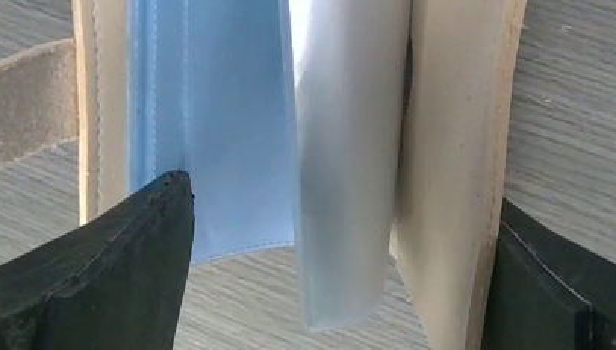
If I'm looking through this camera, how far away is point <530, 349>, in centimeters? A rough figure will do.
Approximately 10 centimeters.
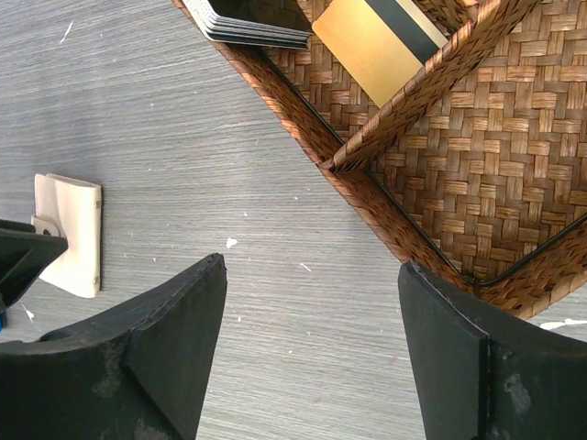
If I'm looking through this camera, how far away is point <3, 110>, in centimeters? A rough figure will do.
Approximately 41 centimeters.
